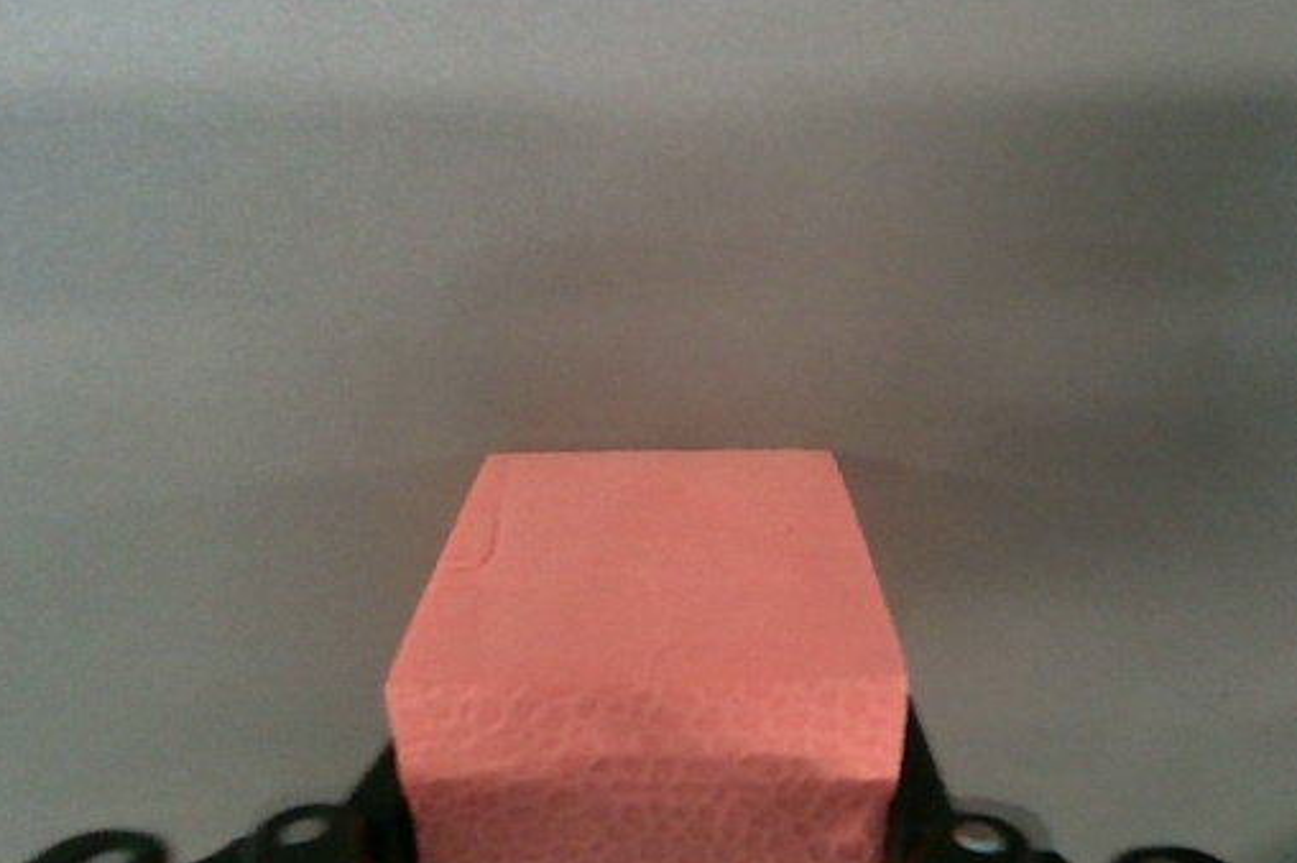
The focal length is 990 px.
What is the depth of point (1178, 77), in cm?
14.3
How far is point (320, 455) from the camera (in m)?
0.163
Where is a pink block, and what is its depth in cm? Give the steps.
Position in the image: (652, 693)
Edges: (391, 722), (902, 722)
Apparent size = 902 - 391 = 511 px
True size ~ 5.8 cm
Distance from the camera = focal length * true size / apparent size = 990 * 5.8 / 511 = 11.2 cm
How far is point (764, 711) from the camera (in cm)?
11.3
